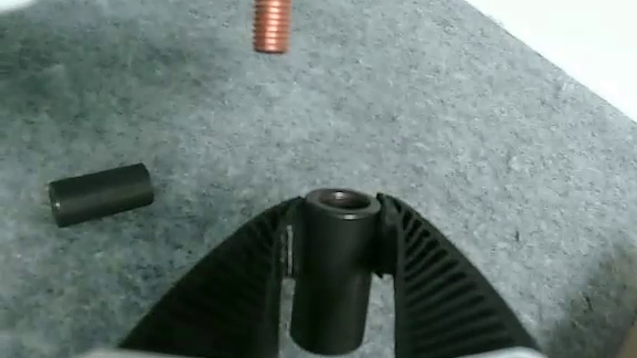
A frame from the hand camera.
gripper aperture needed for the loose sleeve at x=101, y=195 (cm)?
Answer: 1.7 centimetres
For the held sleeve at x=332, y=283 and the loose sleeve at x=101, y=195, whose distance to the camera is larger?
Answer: The loose sleeve
